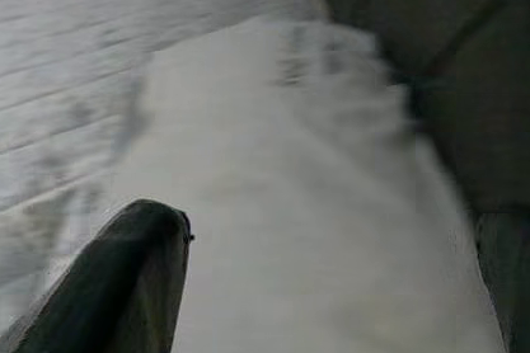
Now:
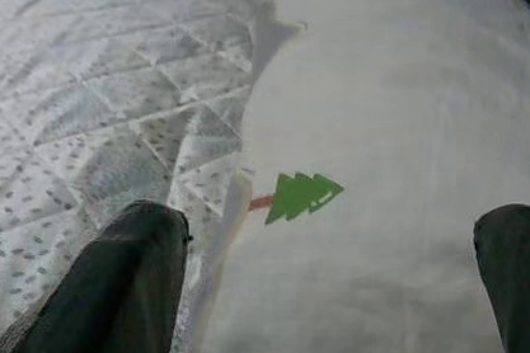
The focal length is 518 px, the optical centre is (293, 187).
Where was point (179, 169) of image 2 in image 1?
[58, 255]
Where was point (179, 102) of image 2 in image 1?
[66, 179]
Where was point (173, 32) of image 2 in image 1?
[66, 99]
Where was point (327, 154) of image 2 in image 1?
hidden
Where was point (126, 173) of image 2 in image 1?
[1, 268]
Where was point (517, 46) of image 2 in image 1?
[330, 148]
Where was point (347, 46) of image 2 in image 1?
[179, 152]
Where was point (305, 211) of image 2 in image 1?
hidden
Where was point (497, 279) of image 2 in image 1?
on the gripper
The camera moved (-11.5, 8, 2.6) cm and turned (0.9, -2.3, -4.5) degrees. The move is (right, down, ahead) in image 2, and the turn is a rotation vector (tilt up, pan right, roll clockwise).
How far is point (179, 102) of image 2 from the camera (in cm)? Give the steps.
Match in image 1: (66, 179)
Lens distortion: small
Without the rotation = (66, 179) rotated by (-0.9, 2.3, 4.5) degrees = (91, 171)
Parallax in x = 91 − 179 = -88 px
Pixels from centre = 91 − 293 = -202 px
Depth = (focal length × move right − pixels from centre × move ahead) / parallax = (518 × (-11.5) − (-202) × 2.6) / (-88) = (-5957 − (-525.2)) / (-88) = -5431.8 / (-88) = 61.7 cm
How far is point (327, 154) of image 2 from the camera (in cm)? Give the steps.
Match in image 1: hidden, so can't triangulate
Depth ≈ 32.0 cm
